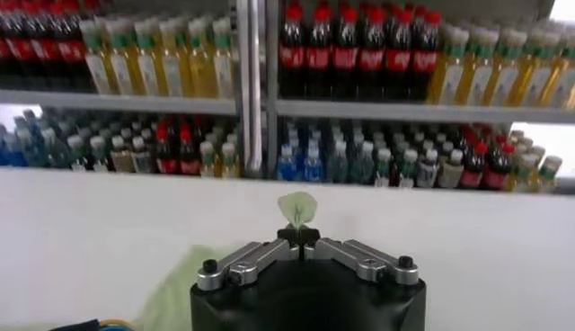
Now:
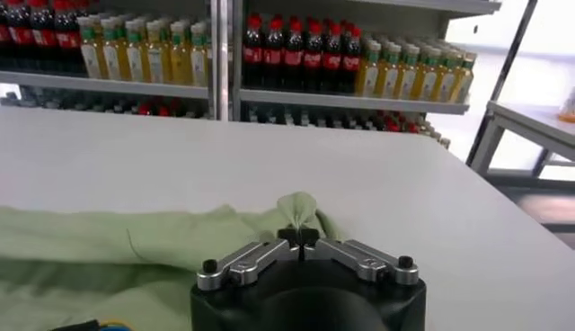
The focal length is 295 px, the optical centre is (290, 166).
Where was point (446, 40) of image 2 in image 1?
[555, 18]
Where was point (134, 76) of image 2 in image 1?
[148, 89]
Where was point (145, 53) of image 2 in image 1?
[160, 61]
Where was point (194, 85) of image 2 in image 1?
[219, 98]
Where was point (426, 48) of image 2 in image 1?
[535, 33]
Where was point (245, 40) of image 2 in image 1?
[282, 38]
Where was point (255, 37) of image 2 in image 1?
[295, 32]
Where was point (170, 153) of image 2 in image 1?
[138, 292]
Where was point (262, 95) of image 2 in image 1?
[305, 108]
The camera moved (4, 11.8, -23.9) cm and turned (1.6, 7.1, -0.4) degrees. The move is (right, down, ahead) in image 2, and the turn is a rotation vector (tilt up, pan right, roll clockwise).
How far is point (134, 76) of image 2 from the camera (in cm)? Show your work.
Same point in image 1: (148, 89)
Lens distortion: small
With the camera's turn undone = (148, 89) rotated by (-1.6, -7.1, 0.4) degrees = (102, 91)
Parallax in x = 102 - 134 = -32 px
Pixels from centre = 102 - 290 = -188 px
Depth = (focal length · move right - pixels from centre · move ahead) / parallax = (295 · 4 - (-188) · (-23.9)) / (-32) = (1180 - 4493.2) / (-32) = -3313.2 / (-32) = 103.5 cm
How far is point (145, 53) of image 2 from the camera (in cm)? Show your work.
Same point in image 1: (160, 61)
Lens distortion: small
With the camera's turn undone = (160, 61) rotated by (-1.6, -7.1, 0.4) degrees = (116, 63)
Parallax in x = 116 - 145 = -29 px
Pixels from centre = 116 - 290 = -174 px
Depth = (focal length · move right - pixels from centre · move ahead) / parallax = (295 · 4 - (-174) · (-23.9)) / (-29) = (1180 - 4158.6) / (-29) = -2978.6 / (-29) = 102.7 cm
